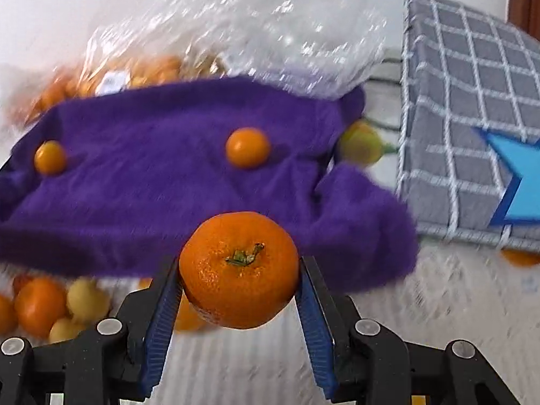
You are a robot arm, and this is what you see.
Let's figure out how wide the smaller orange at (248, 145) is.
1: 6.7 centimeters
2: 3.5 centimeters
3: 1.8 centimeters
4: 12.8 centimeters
2
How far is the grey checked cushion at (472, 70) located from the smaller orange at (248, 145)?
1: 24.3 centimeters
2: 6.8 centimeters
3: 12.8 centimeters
1
